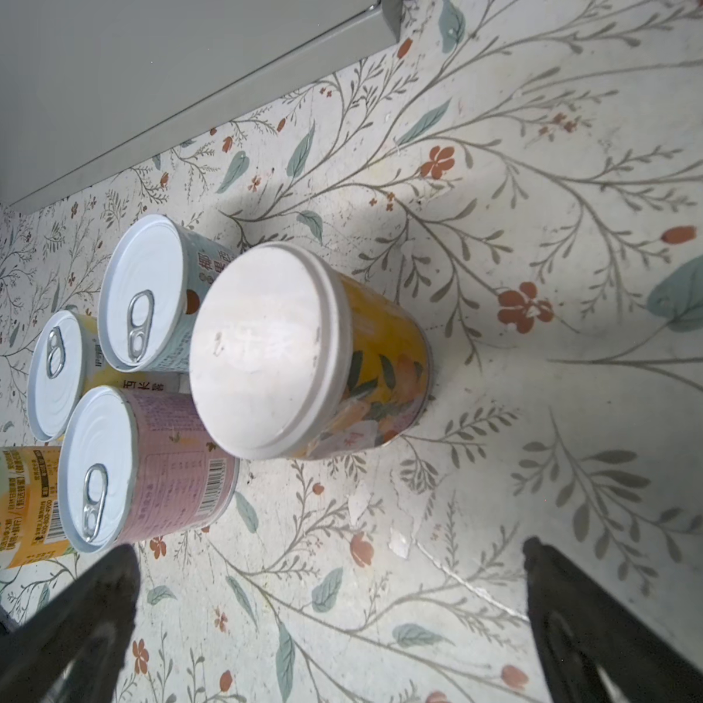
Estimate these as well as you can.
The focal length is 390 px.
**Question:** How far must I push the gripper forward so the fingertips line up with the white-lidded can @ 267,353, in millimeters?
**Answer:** 43 millimeters more.

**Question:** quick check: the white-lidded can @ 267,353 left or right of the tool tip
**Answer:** Hmm, left.

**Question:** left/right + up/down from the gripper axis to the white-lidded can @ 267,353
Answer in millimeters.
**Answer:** Shift 19 millimeters to the left and 32 millimeters up.

